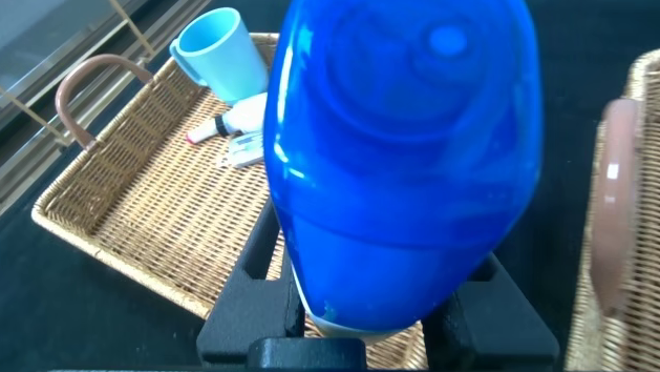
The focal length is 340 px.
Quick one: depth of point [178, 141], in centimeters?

44.3 cm

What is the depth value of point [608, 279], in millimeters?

160 mm

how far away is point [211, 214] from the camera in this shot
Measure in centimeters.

35.9 cm

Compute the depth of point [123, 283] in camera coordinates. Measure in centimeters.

34.8 cm

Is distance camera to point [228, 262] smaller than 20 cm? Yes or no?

no

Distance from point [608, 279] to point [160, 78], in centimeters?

47.0 cm

